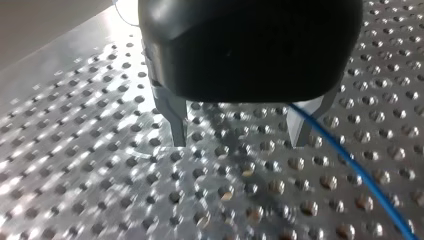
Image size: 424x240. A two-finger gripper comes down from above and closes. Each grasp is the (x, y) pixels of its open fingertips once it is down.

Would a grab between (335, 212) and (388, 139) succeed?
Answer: No

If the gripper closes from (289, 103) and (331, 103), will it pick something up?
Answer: No

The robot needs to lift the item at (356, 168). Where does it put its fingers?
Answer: [[317, 179], [329, 108]]

